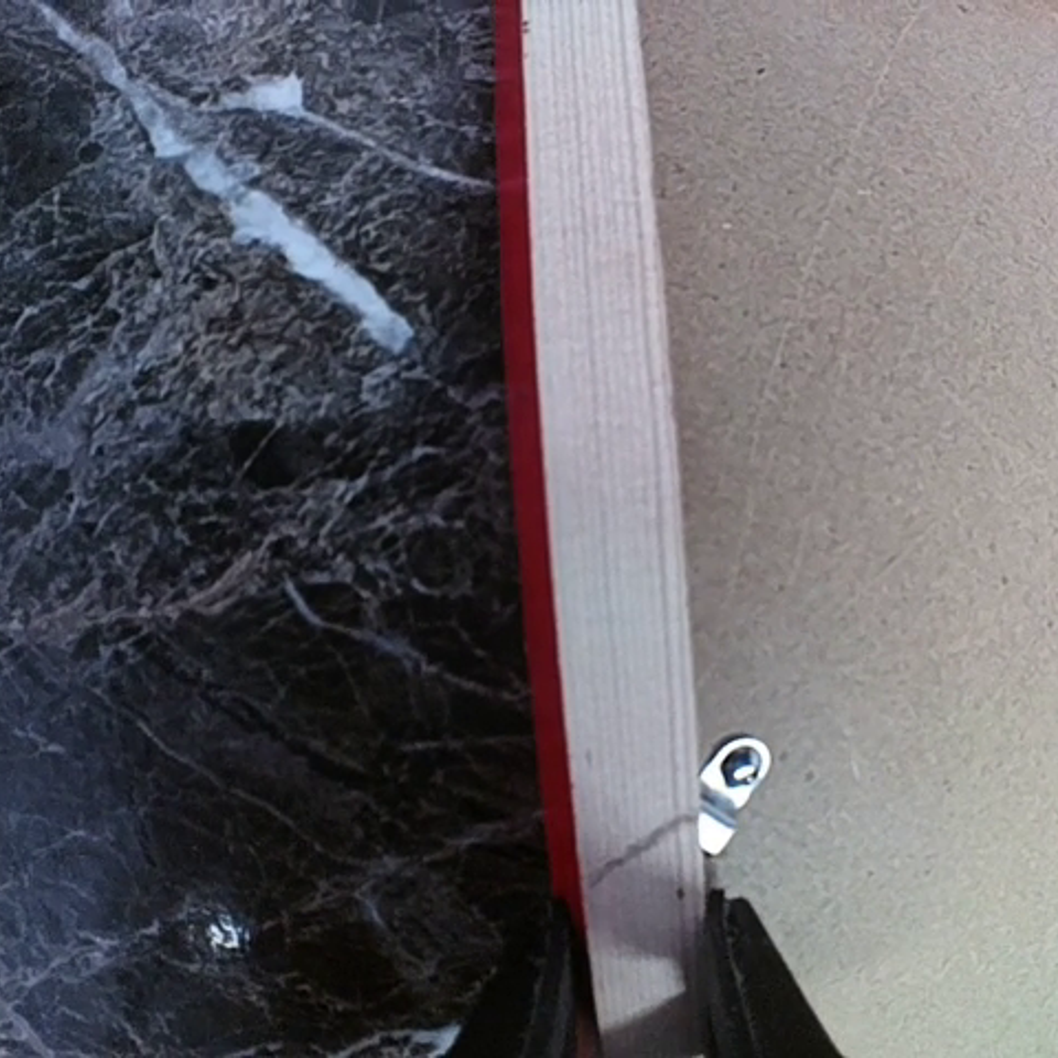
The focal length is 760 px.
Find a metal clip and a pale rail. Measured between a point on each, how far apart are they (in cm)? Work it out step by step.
Metal clip: at (730, 787), depth ≈ 10.2 cm
Pale rail: at (609, 508), depth ≈ 8.5 cm
Difference in the image plane ≈ 4.2 cm
Depth difference = 10.2 - 8.5 = 1.7 cm
Distance = sqrt(difference in the image plane^2 + depth difference^2) = sqrt(4.2^2 + 1.7^2) = 4.5 cm
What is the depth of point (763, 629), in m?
0.10
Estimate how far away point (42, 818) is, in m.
0.08
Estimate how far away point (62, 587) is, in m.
0.08
